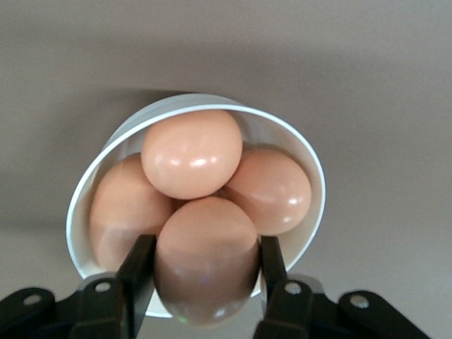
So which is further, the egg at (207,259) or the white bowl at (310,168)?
Looks like the white bowl.
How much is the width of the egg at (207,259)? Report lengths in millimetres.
roughly 38 millimetres
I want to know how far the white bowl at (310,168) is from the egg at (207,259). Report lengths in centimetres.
Approximately 6.7 centimetres.
